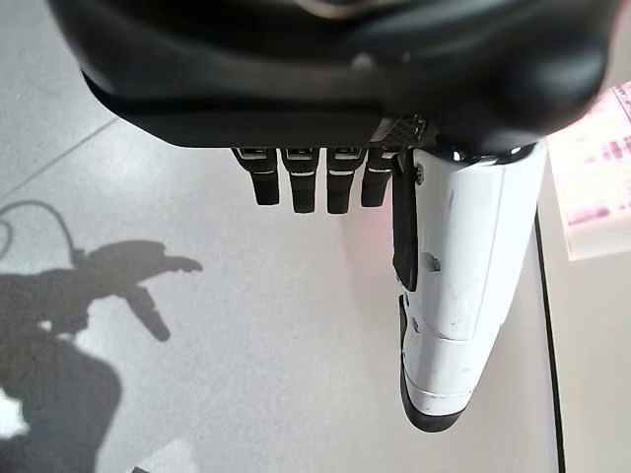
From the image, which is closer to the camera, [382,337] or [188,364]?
[188,364]

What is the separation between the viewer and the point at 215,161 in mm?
656

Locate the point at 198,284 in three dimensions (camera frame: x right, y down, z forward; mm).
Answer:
(-233, 98, 591)

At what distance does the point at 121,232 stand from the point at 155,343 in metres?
0.194

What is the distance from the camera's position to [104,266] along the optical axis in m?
0.509

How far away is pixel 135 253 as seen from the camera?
0.539 metres

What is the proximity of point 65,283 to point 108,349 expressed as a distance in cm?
11.9

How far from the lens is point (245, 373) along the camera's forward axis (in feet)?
2.013

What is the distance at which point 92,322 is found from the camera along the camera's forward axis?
485mm

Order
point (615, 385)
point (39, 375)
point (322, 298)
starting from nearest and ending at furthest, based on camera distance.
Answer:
1. point (39, 375)
2. point (322, 298)
3. point (615, 385)

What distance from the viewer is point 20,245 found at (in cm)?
45.1

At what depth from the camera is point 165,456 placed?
0.510 m

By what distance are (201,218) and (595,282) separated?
68.33 inches

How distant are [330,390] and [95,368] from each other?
0.461 metres

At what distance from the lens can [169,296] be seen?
55.8 cm

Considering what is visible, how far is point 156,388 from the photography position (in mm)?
520

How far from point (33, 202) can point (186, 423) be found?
1.386ft

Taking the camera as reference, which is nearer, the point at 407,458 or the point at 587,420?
the point at 407,458

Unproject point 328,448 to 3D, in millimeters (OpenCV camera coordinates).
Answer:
(9, 470, 689)

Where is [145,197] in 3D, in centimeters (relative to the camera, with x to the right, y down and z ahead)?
(-31.7, -6.0, 56.4)

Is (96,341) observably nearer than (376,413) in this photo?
Yes

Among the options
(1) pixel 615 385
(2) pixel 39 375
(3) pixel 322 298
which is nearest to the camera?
(2) pixel 39 375

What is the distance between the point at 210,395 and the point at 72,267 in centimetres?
30.9
